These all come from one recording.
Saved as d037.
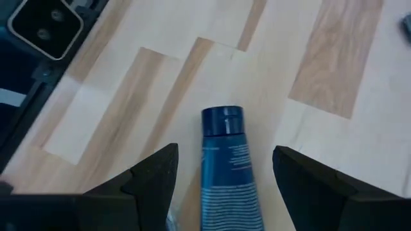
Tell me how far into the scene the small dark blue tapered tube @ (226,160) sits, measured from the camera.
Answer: 126 mm
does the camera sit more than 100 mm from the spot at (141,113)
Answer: yes
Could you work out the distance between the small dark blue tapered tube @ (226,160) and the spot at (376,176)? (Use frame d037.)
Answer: 104 mm
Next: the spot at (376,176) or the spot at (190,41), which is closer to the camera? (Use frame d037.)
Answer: the spot at (376,176)
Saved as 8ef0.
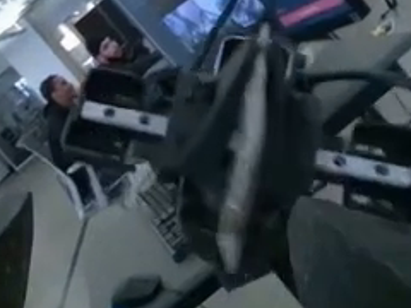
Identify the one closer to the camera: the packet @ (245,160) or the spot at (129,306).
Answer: the packet @ (245,160)
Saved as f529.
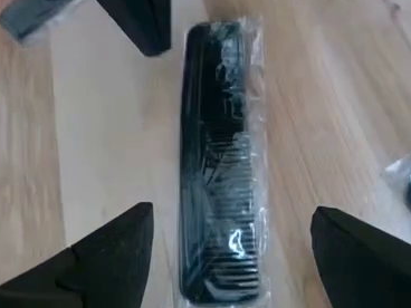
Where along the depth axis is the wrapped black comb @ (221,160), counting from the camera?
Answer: 150 mm
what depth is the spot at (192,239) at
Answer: 141 mm
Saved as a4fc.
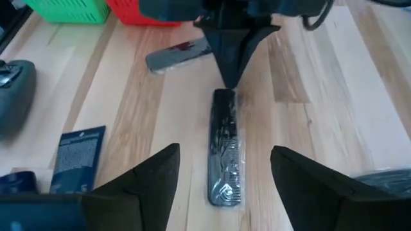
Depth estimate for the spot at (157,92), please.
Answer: 247 mm
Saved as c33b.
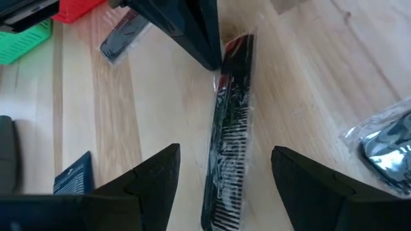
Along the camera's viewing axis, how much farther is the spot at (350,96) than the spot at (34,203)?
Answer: 82 mm
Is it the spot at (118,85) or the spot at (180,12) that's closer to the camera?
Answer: the spot at (180,12)
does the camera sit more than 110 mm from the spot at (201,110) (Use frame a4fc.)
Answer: yes
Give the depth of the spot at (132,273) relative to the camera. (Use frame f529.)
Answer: 83 mm
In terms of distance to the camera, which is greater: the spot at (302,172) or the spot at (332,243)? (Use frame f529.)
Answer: the spot at (302,172)
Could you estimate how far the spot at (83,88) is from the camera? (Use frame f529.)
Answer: 182 mm
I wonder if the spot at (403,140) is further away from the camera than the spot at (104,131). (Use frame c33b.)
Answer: no
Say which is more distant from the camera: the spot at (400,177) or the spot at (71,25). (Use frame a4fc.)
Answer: the spot at (71,25)
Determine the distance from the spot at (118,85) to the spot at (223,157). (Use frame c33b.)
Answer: 121 mm
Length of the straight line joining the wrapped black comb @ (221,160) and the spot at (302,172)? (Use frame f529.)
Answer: 33 mm
